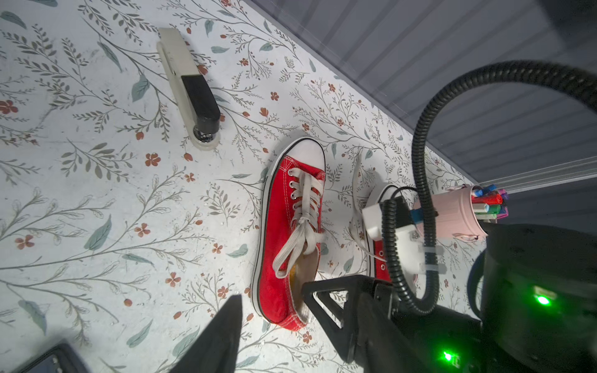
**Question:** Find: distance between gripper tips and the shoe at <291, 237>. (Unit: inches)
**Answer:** 5.9 in away.

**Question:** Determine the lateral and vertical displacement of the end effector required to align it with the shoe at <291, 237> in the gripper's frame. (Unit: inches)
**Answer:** The gripper should go 0.3 in to the left and 2.9 in down.

